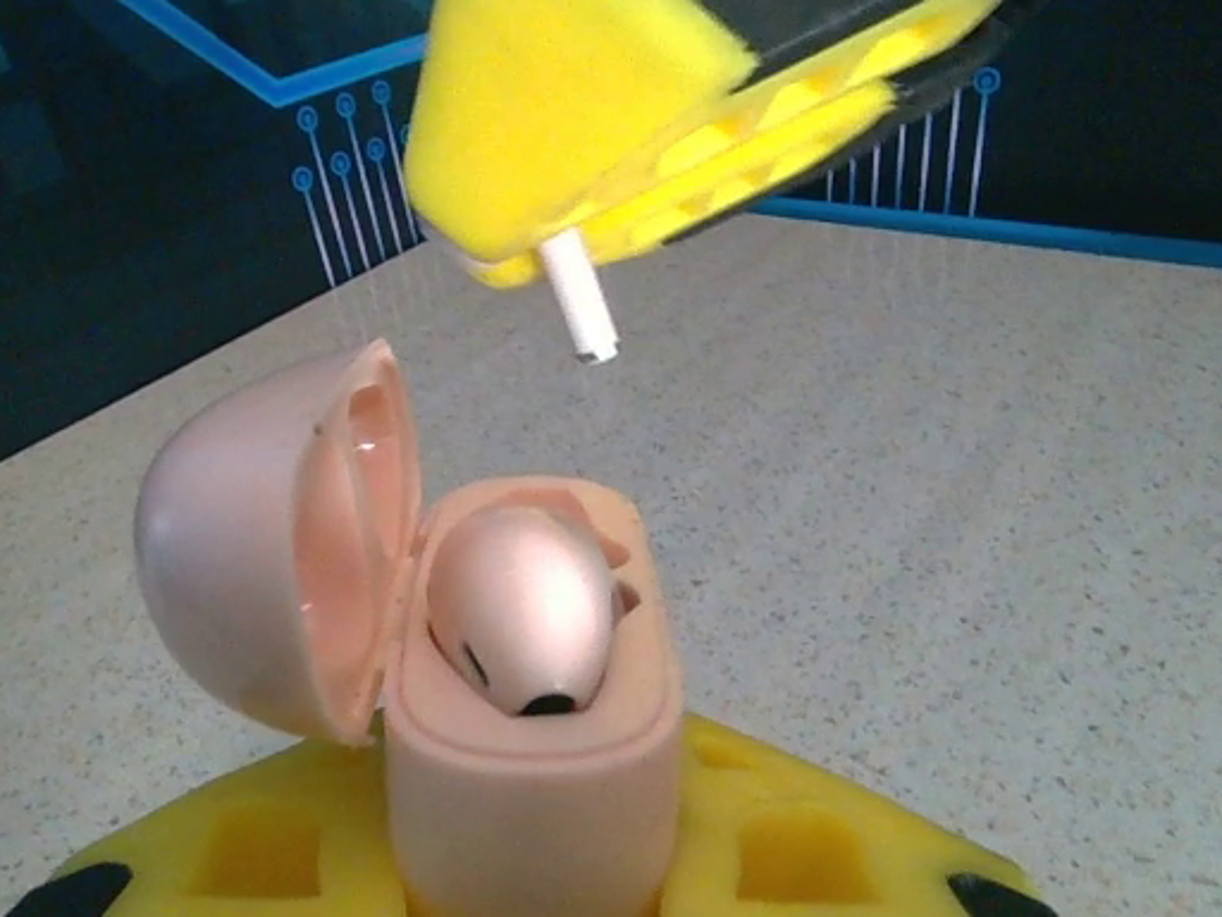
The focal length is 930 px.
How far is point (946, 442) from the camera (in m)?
0.436
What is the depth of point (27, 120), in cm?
53.3
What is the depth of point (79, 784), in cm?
33.7
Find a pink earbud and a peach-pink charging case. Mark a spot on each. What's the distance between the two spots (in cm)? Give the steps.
Pink earbud: at (519, 579), depth ≈ 5.9 cm
Peach-pink charging case: at (287, 538), depth ≈ 5.4 cm
Offset in the image plane ≈ 1.4 cm
Depth offset = 5.9 - 5.4 = 0.5 cm
Distance = √(offset in the image plane² + depth offset²) = √(1.4² + 0.5²) = 1.5 cm
